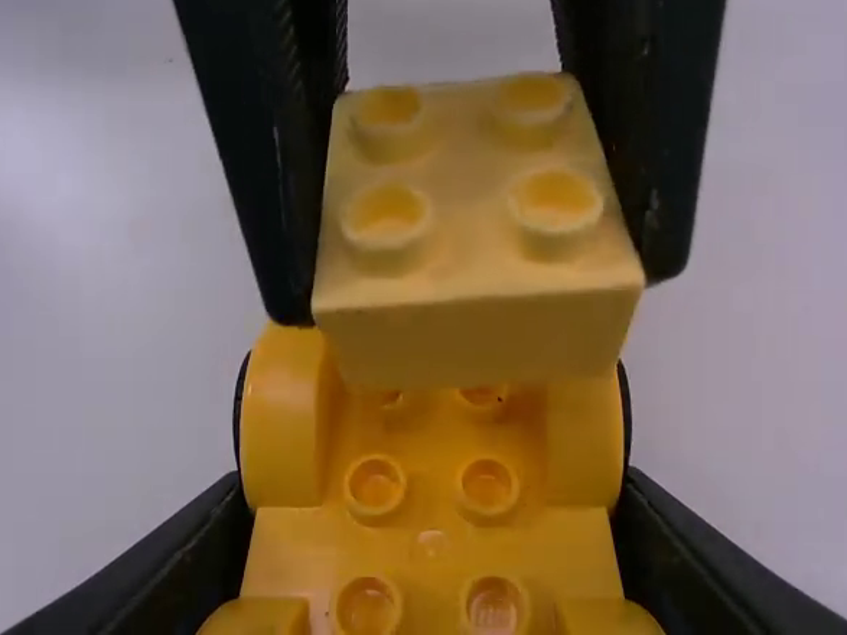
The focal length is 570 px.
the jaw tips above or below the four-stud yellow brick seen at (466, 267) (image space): Below.
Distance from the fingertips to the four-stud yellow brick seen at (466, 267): 5 cm.
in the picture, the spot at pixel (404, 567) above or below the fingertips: Below.
